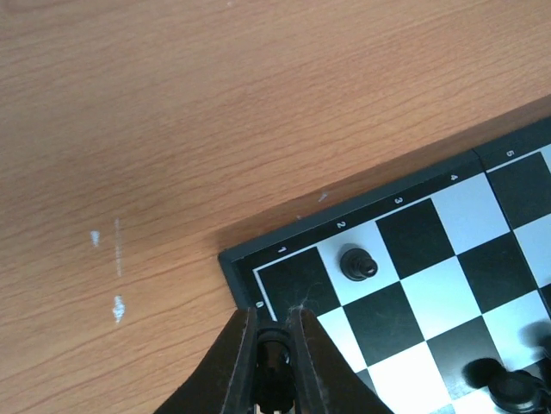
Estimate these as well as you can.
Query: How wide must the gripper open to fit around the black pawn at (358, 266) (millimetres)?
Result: 15 mm, roughly.
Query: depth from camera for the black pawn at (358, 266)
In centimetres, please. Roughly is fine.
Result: Maybe 16 cm.
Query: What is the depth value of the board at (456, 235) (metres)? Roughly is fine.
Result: The board at (456, 235) sits about 0.17 m away.
